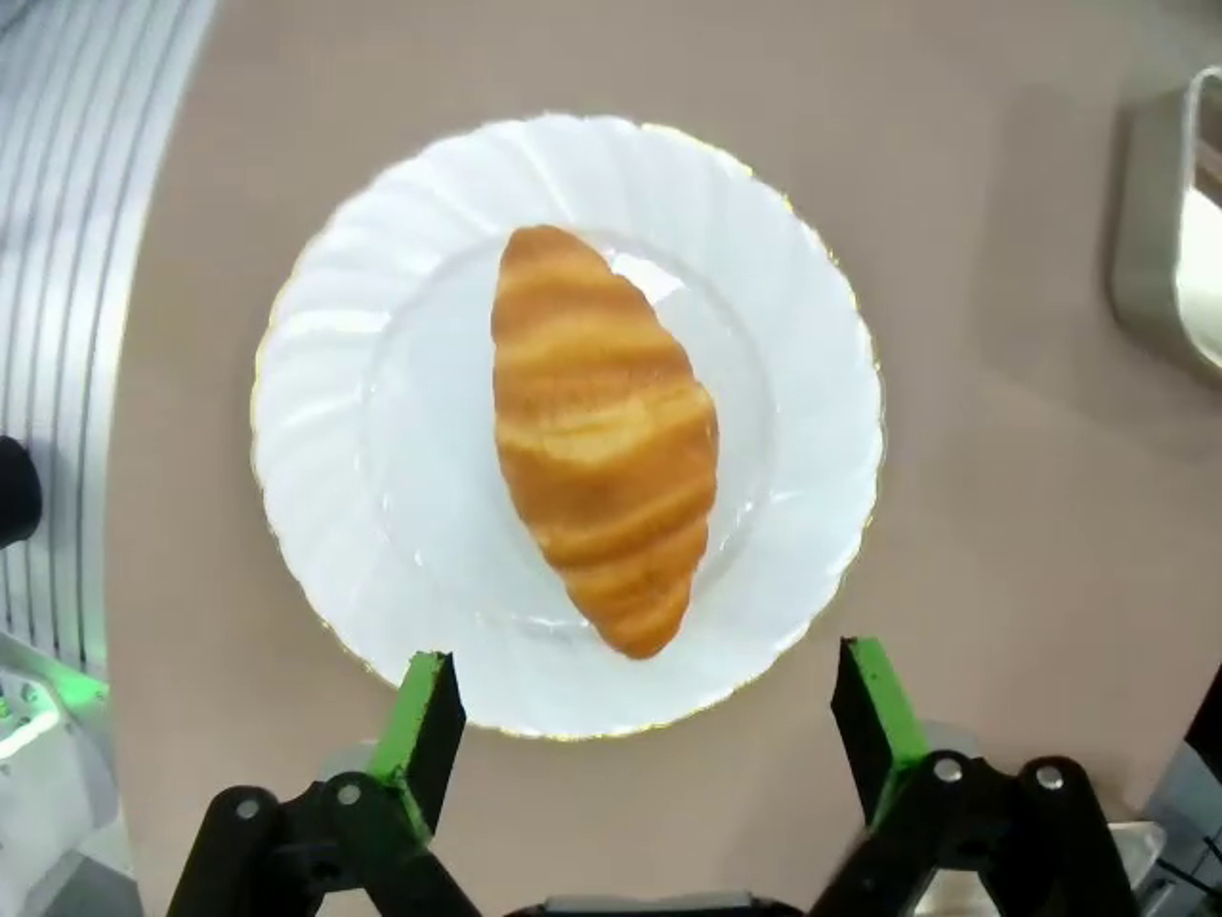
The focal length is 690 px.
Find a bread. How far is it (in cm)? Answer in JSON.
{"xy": [602, 430], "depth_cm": 19.4}
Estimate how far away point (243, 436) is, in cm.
23.9
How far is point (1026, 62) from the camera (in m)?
0.211
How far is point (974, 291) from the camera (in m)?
0.234
